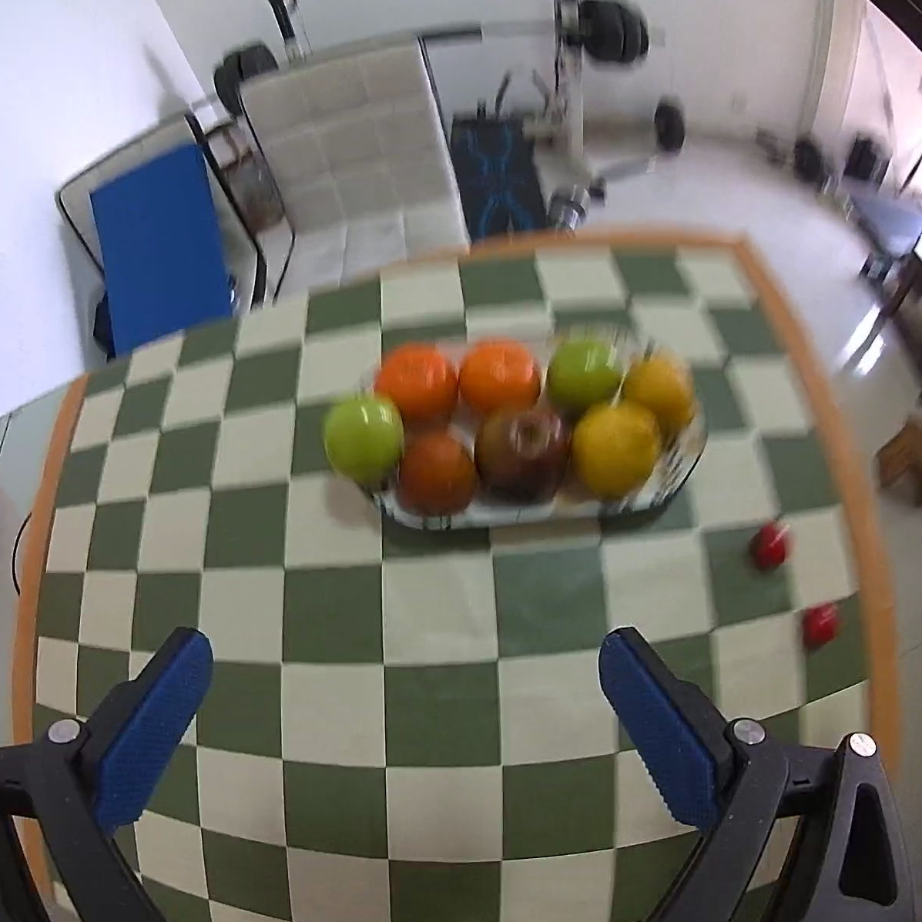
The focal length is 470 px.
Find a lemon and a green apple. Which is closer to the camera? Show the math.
Lemon: pixel (615, 444), depth ~ 27.7 cm
Green apple: pixel (363, 430), depth ~ 31.0 cm
Comparison: 27.7 < 31.0
Closer: lemon
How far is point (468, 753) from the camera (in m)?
0.29
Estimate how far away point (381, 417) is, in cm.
31.4
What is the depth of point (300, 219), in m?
0.96
